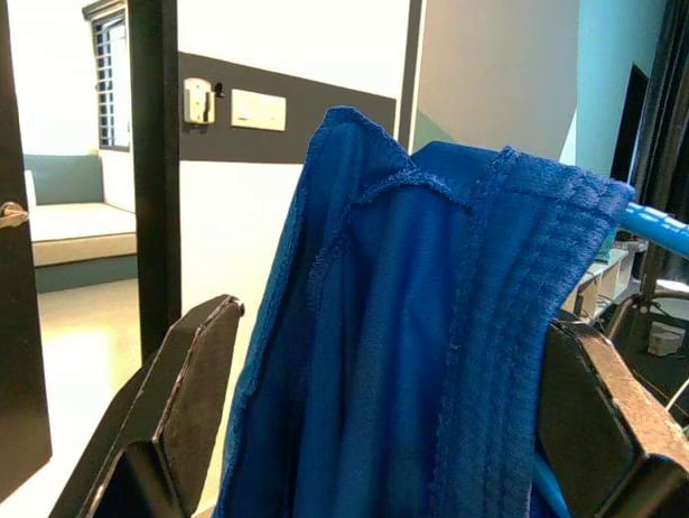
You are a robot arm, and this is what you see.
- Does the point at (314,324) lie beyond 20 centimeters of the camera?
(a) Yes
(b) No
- (b)
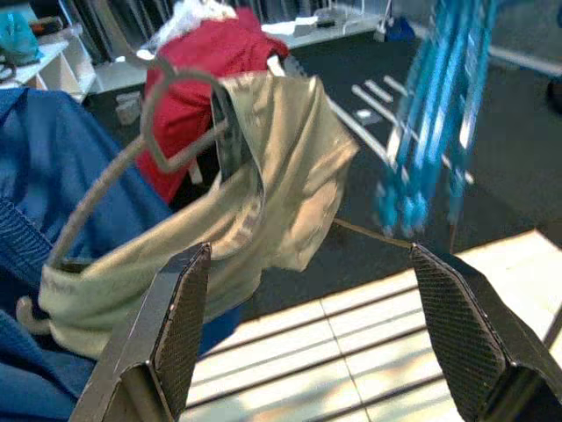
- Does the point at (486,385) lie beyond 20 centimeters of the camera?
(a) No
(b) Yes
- (a)
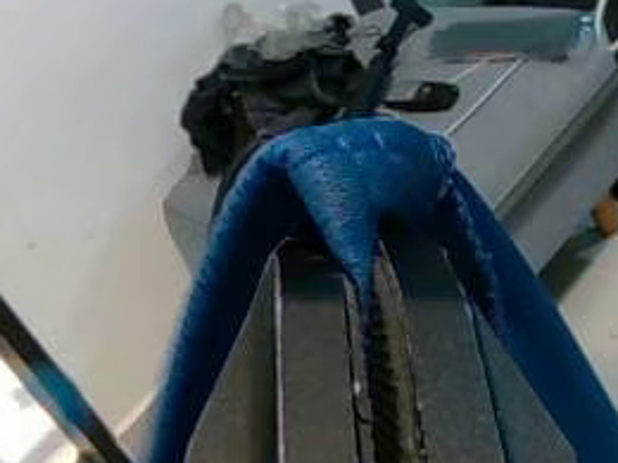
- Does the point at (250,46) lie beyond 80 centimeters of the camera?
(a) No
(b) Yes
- (b)
